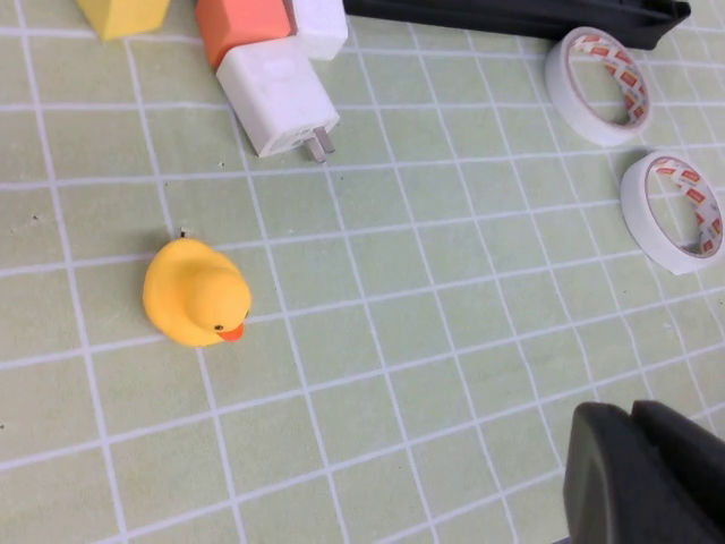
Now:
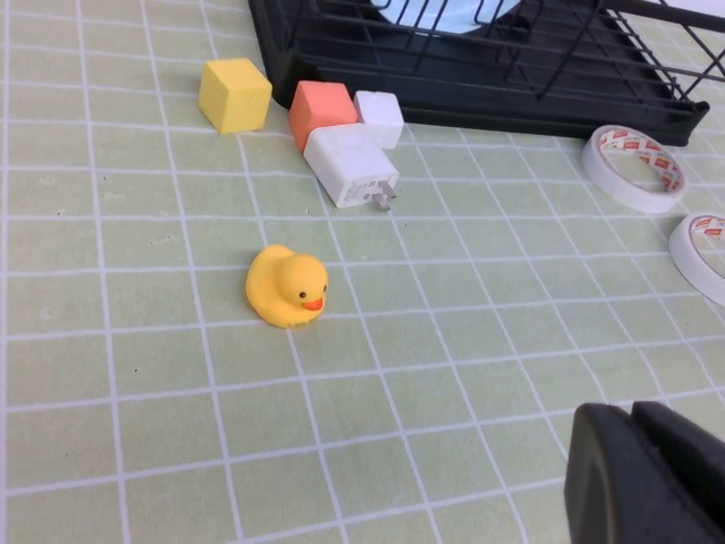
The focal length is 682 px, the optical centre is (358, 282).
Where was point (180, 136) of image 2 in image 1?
[44, 45]
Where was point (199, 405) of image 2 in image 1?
[88, 465]
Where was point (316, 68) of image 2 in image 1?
out of view
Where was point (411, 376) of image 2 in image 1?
[340, 393]
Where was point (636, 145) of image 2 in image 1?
[605, 52]
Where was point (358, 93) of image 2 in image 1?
out of view
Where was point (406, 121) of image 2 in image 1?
[348, 17]
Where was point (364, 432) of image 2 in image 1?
[285, 474]
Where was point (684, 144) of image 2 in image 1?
[652, 47]
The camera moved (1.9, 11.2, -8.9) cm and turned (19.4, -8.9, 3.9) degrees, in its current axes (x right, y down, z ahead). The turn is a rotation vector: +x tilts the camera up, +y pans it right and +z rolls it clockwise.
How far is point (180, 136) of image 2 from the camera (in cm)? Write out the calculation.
Match in image 1: (44, 45)
Lens distortion: small
Corrected for the turn = (44, 45) rotated by (-19.4, 8.9, -3.9) degrees = (171, 307)
Disparity in y = 307 - 136 = 171 px
Pixels from centre = 307 - 282 = 25 px
Depth = (focal length * move down - pixels from centre * move ahead) / disparity = (682 * 11.2 - 25 * (-8.9)) / 171 = (7638.4 - (-222.5)) / 171 = 7860.9 / 171 = 46.0 cm
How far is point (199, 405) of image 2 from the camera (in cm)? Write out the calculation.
Match in image 1: (88, 465)
Lens distortion: small
Corrected for the turn = (88, 465) rotated by (-19.4, 8.9, -3.9) degrees = (193, 749)
Disparity in y = 749 - 405 = 344 px
Pixels from centre = 749 - 282 = 467 px
Depth = (focal length * move down - pixels from centre * move ahead) / disparity = (682 * 11.2 - 467 * (-8.9)) / 344 = (7638.4 - (-4156.3)) / 344 = 11794.7 / 344 = 34.3 cm
